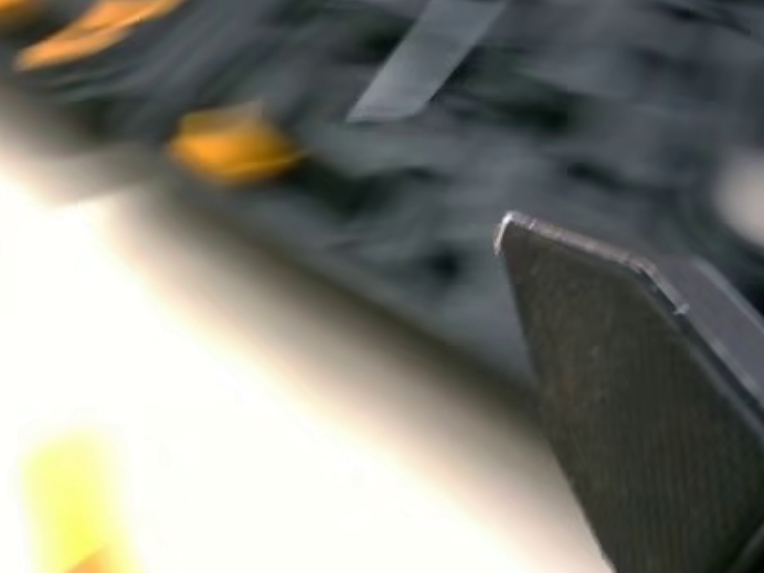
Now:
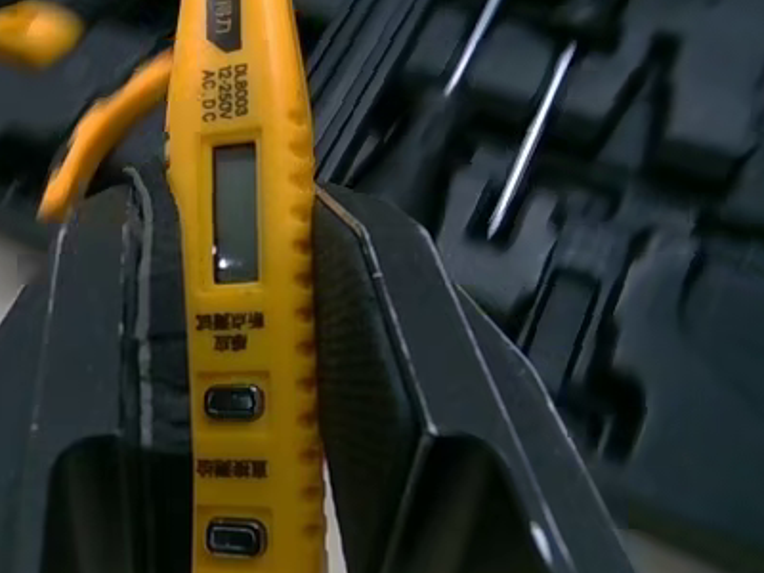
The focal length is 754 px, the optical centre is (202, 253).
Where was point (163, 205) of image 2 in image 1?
on the gripper
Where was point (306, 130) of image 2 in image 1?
moved
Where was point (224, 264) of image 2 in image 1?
moved
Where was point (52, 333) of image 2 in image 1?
on the gripper
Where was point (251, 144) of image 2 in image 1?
moved
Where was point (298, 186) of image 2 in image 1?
moved
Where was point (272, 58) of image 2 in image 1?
moved
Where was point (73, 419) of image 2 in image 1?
on the gripper
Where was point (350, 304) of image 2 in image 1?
on the gripper
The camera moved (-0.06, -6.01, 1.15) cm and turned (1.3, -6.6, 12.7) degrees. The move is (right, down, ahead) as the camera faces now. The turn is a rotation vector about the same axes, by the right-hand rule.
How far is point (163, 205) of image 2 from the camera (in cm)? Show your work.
Match in image 1: it moves with the camera, so can't triangulate
Depth by eye: about 8.1 cm
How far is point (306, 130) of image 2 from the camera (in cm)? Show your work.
Match in image 1: it moved, so can't triangulate
Depth by eye: about 8.7 cm
